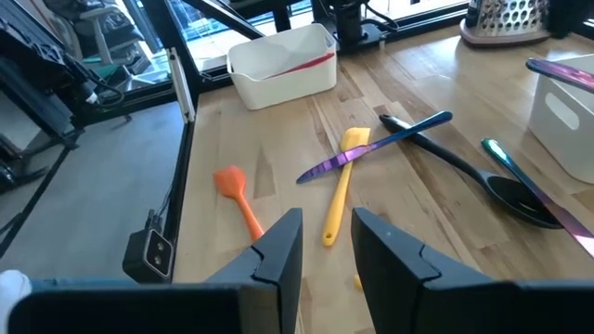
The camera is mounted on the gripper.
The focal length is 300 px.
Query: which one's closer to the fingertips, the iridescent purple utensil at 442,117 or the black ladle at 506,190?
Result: The black ladle
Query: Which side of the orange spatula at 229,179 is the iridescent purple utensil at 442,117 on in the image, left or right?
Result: Right
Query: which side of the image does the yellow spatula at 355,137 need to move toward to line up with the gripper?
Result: Left
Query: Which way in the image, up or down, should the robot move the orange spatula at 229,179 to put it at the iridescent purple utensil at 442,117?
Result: Up
